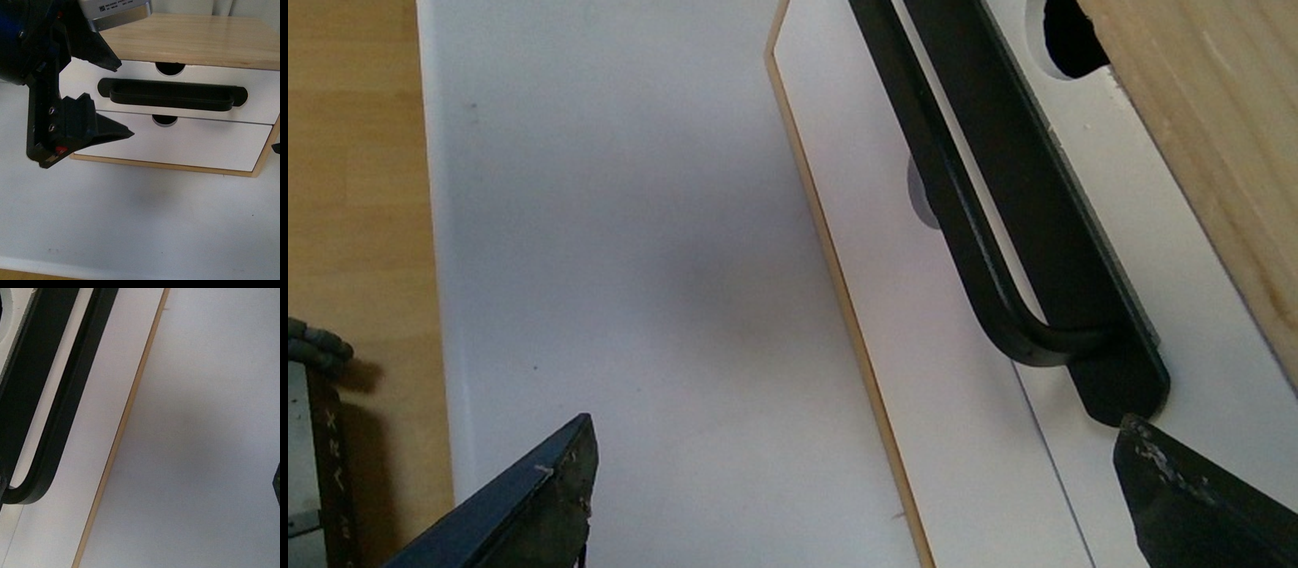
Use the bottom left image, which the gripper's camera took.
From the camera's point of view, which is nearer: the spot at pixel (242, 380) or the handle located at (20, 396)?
The handle located at (20, 396) is closer to the camera.

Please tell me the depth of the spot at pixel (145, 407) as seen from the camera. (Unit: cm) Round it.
I'd say 31 cm.

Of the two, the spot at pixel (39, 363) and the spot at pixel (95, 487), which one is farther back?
Looks like the spot at pixel (95, 487).

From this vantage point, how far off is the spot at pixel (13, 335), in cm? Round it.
Maybe 15 cm.

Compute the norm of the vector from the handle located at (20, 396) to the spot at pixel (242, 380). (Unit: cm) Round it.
It's about 20 cm.

